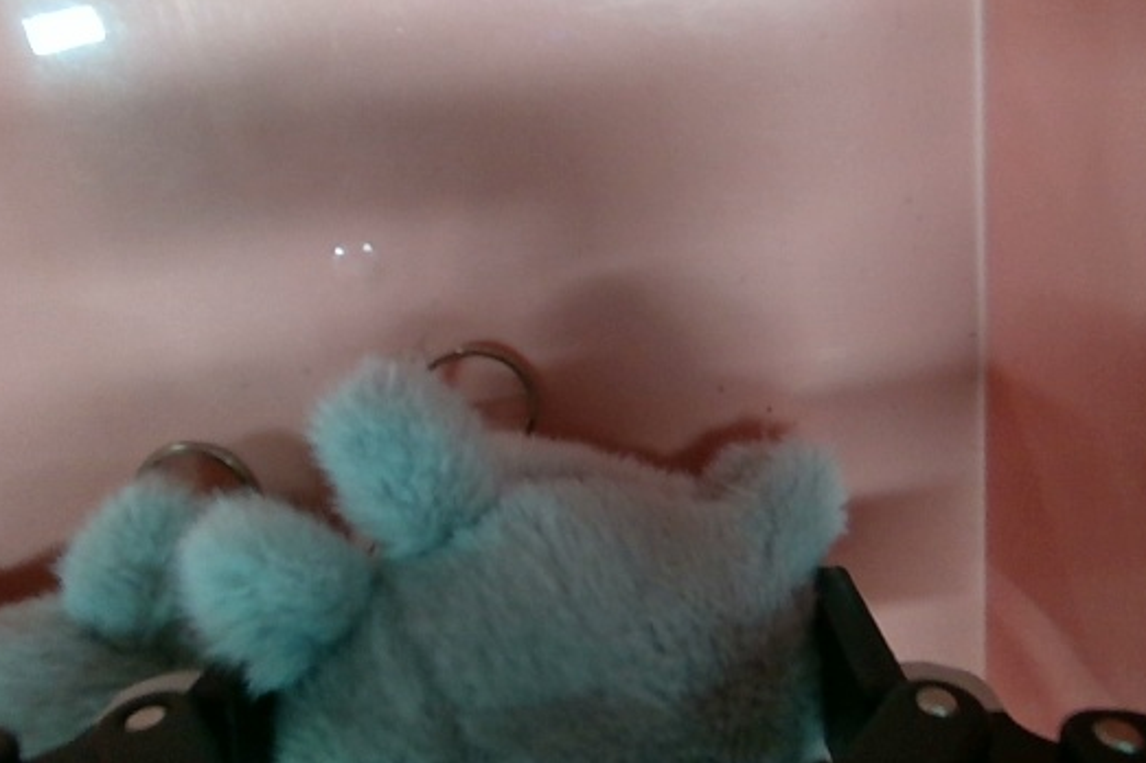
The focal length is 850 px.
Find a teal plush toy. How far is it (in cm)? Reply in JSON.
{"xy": [546, 617], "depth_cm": 11.8}
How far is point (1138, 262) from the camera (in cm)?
11.3
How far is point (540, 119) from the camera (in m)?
0.142
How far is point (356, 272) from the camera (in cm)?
15.2
